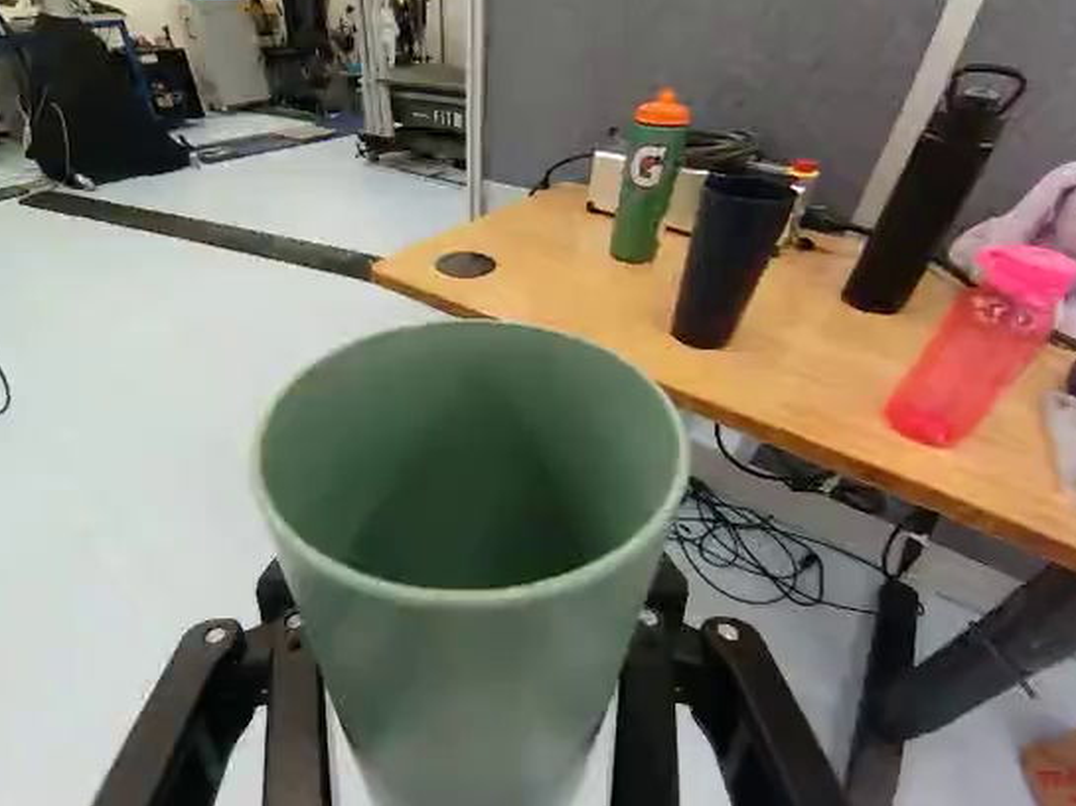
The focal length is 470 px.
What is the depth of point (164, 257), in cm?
235.4
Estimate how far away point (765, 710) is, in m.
0.099
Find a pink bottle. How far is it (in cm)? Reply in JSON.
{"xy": [982, 344], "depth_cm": 36.6}
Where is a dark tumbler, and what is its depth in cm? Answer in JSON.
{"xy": [733, 257], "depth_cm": 46.4}
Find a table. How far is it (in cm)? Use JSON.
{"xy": [567, 285], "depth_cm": 65.9}
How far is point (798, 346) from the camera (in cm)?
54.3
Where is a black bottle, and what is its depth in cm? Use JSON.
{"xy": [932, 188], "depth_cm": 50.7}
